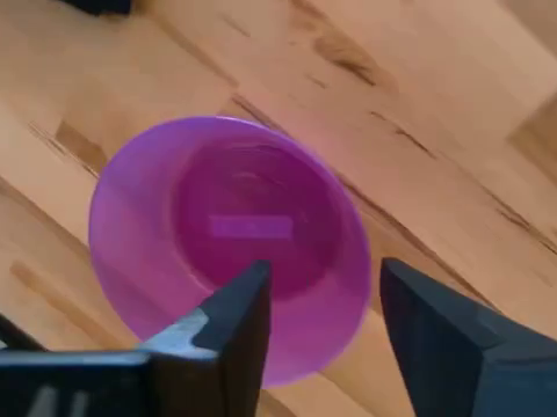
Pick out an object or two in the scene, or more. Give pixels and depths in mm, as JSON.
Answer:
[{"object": "purple bowl", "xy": [226, 236], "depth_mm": 185}]

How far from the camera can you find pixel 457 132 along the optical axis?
0.505ft

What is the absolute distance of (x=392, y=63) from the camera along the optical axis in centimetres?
15.1

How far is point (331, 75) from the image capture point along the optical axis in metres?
0.16

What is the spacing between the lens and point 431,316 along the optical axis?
0.07m

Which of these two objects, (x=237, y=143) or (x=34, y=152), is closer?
(x=237, y=143)

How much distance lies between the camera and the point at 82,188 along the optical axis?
0.674 feet

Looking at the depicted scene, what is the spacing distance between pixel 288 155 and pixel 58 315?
187 millimetres

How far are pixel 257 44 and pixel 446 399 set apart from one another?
146 mm

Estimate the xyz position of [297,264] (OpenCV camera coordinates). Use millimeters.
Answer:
(9, 27, 183)

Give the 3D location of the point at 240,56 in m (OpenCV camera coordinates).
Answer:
(-0.016, -0.066, 0.164)

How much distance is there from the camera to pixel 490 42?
0.462 ft

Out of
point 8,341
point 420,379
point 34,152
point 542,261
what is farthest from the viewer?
point 8,341

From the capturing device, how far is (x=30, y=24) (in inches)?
7.13

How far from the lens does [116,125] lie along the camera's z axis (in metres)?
0.19

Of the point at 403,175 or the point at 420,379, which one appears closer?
the point at 420,379

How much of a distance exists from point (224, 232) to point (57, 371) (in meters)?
0.15
